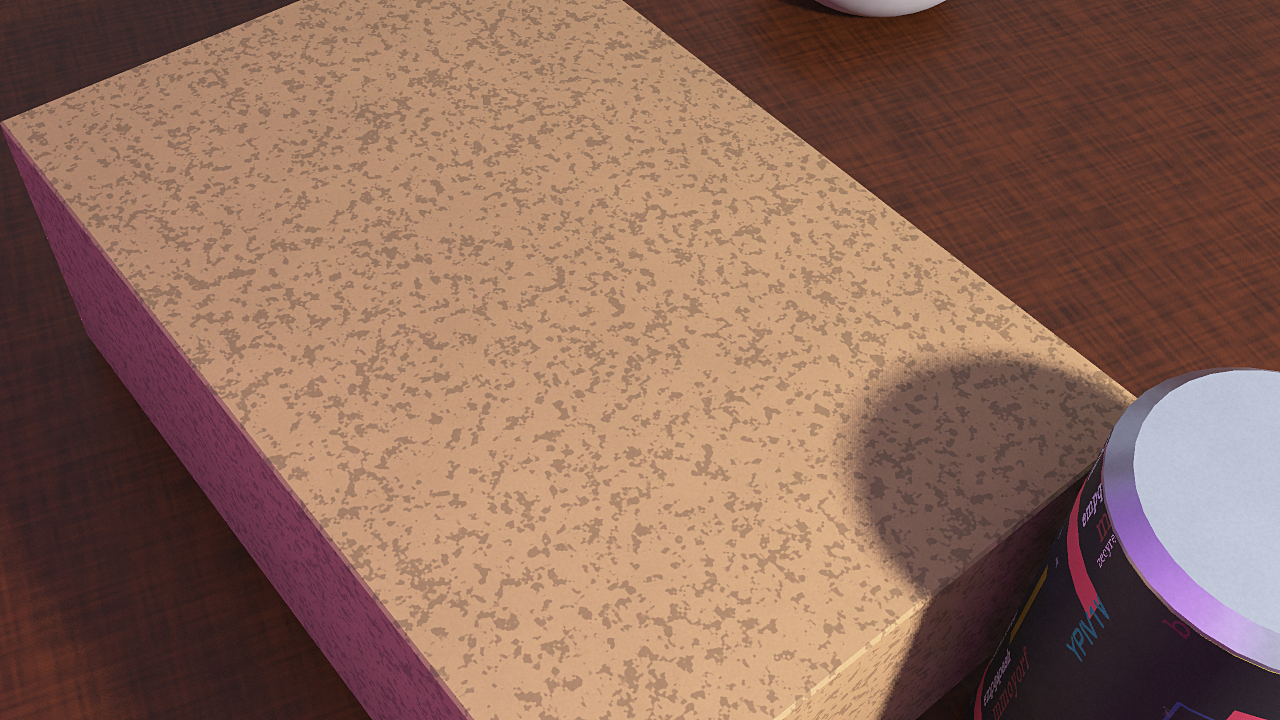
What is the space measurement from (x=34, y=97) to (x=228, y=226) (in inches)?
7.81

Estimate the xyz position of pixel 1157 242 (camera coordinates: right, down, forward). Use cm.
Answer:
(17.2, -3.9, 44.9)

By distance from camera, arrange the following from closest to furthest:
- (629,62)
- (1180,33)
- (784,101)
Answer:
(629,62) < (784,101) < (1180,33)

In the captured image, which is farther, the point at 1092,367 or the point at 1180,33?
the point at 1180,33

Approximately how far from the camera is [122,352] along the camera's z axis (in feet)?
1.192

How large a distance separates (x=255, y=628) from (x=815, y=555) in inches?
6.16

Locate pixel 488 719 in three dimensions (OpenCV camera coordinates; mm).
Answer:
(-27, 65, 244)

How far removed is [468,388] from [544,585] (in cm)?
5.1

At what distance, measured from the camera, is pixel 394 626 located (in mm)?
256

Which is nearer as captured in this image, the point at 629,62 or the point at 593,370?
the point at 593,370

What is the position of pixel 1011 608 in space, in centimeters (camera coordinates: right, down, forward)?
(9.0, 6.0, 32.7)

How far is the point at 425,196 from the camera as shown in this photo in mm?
328

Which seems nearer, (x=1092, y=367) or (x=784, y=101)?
(x=1092, y=367)

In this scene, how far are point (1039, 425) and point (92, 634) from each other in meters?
0.237

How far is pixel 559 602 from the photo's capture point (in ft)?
0.852

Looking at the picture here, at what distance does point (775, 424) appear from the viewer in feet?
0.949

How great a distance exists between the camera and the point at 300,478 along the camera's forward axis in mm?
275

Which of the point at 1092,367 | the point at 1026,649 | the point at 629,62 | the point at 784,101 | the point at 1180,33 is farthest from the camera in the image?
the point at 1180,33

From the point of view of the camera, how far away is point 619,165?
0.339 meters

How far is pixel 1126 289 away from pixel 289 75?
26.6 cm

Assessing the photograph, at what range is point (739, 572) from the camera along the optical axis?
266 millimetres

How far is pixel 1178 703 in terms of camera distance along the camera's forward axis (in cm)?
23.8

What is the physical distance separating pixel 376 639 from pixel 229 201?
11.6 cm
